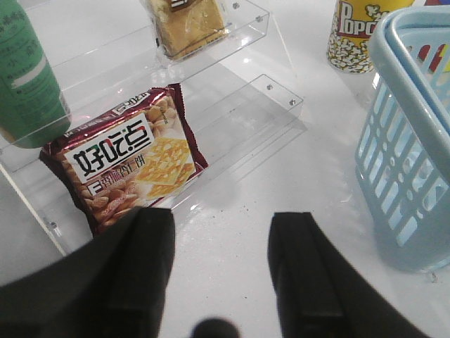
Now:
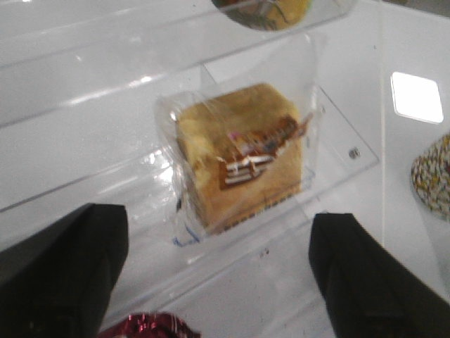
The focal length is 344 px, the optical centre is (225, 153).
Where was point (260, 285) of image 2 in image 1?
[232, 128]
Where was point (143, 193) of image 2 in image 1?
hidden
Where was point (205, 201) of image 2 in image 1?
[167, 29]
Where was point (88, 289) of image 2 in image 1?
on the gripper
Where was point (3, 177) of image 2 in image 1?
hidden
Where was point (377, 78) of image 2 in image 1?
[295, 9]
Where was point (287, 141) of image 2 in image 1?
out of view
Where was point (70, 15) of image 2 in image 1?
[72, 18]
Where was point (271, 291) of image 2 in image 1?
[240, 129]
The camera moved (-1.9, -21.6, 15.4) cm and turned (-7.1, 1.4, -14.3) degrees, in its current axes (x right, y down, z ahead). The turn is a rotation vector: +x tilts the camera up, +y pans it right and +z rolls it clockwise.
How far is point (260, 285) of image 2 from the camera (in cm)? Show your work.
Match in image 1: (232, 128)
Lens distortion: small
With the camera's turn undone = (232, 128) rotated by (7.1, -1.4, 14.3) degrees = (235, 87)
Disparity in y = 87 − 285 = -198 px
Pixels from centre = 87 − 153 = -66 px
Depth = (focal length × move down − pixels from centre × move ahead) ÷ disparity = (344 × (-21.6) − (-66) × 15.4) ÷ (-198) = (-7430.4 − (-1016.4)) ÷ (-198) = -6414 ÷ (-198) = 32.4 cm
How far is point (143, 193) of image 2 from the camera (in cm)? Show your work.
Match in image 1: hidden, so can't triangulate
Depth by eye ≈ 34.7 cm
